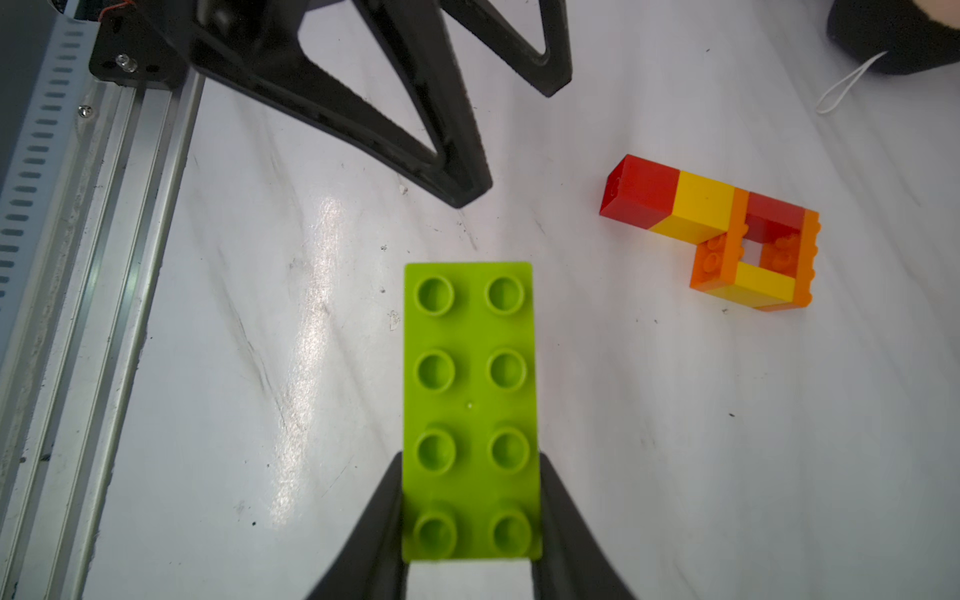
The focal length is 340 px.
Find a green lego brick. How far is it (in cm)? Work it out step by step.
Position in the image: (471, 455)
Endpoints: (404, 412), (536, 411)
Size in the image = √((536 − 404)² + (412 − 411)²) = 132 px
Real size ≈ 3.0 cm
Depth = focal length × real size / size in the image = 340 × 3.0 / 132 = 7.7 cm
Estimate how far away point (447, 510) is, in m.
0.074
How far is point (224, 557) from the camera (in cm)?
22.2
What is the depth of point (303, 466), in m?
0.231
